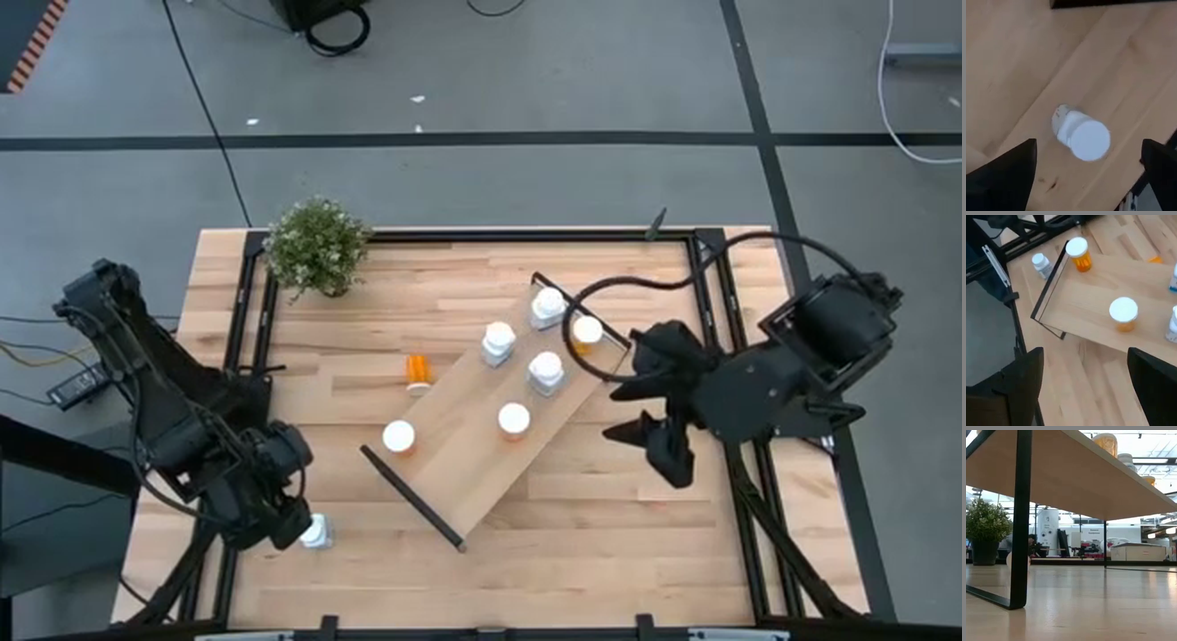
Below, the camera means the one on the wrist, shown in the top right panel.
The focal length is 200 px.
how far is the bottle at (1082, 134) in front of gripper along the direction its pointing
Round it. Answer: 7 cm
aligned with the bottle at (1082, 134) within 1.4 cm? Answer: No
